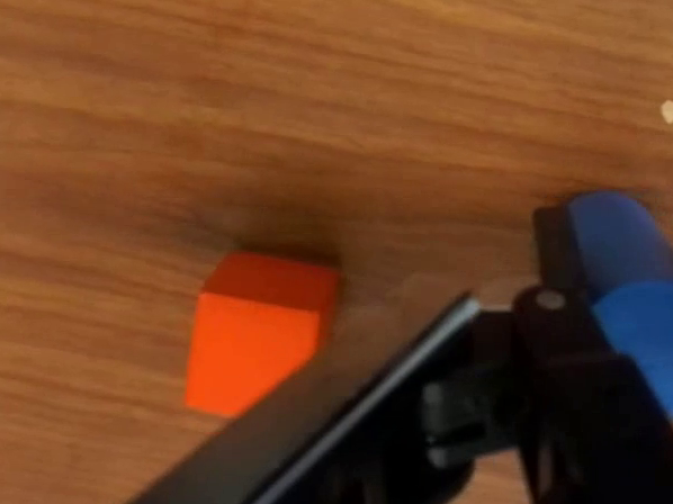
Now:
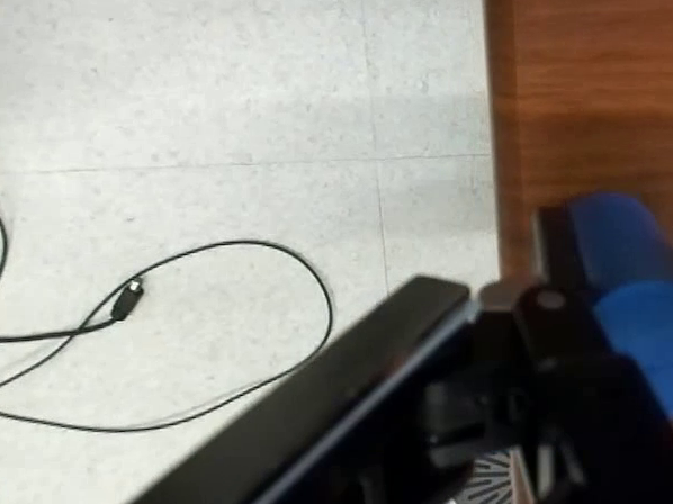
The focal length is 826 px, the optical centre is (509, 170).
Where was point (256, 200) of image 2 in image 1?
hidden
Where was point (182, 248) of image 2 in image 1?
out of view
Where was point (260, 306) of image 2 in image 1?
hidden
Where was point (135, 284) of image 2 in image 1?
out of view
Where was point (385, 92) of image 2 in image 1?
hidden
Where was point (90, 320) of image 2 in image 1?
out of view
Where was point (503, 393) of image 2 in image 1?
on the gripper
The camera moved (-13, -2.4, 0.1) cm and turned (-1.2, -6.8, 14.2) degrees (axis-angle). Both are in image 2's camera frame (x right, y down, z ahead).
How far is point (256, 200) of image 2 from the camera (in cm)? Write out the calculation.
In image 1: hidden, so can't triangulate
Depth by eye ≈ 99.2 cm
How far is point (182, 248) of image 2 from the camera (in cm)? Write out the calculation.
In image 1: out of view, so can't triangulate
Depth by eye ≈ 100.9 cm
